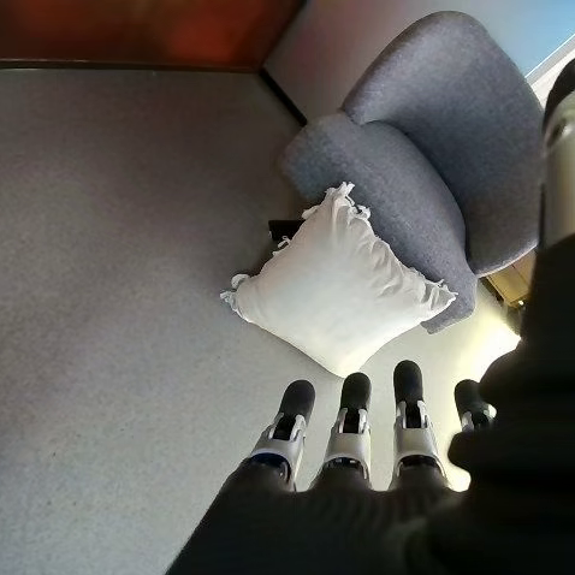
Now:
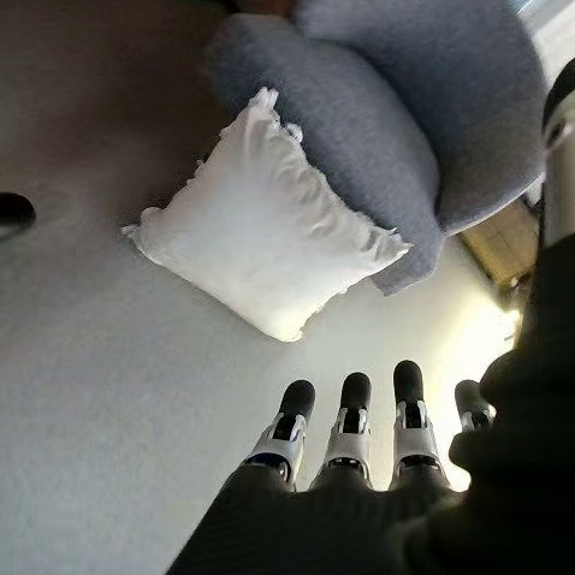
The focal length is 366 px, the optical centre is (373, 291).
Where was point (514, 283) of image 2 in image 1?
[521, 304]
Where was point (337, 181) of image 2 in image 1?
[395, 245]
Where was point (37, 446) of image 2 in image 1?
[192, 482]
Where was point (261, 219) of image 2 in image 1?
[344, 285]
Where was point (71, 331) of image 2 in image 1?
[199, 385]
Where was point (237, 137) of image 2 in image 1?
[324, 222]
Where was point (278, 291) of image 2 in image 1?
[353, 339]
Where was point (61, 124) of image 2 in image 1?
[164, 209]
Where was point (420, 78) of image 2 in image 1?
[443, 140]
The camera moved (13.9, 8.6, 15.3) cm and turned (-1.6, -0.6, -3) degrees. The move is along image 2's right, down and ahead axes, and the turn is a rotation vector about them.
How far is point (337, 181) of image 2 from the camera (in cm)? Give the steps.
Same point in image 1: (395, 245)
Lens distortion: small
With the camera's turn undone = (395, 245) rotated by (1.6, 0.6, 3) degrees = (402, 236)
Disparity in x = 402 − 337 = 65 px
Pixels from centre = 402 − 373 = 29 px
Depth = (focal length × move right − pixels from centre × move ahead) ÷ disparity = (366 × 13.9 − 29 × 15.3) ÷ 65 = (5087.4 − 443.7) ÷ 65 = 4643.7 ÷ 65 = 71.4 cm
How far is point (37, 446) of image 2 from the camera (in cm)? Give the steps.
Same point in image 1: (192, 482)
Lens distortion: small
With the camera's turn undone = (192, 482) rotated by (1.6, 0.6, 3) degrees = (190, 459)
Disparity in x = 190 − 37 = 153 px
Pixels from centre = 190 − 373 = -183 px
Depth = (focal length × move right − pixels from centre × move ahead) ÷ disparity = (366 × 13.9 − (-183) × 15.3) ÷ 153 = (5087.4 − (-2799.9)) ÷ 153 = 7887.3 ÷ 153 = 51.6 cm
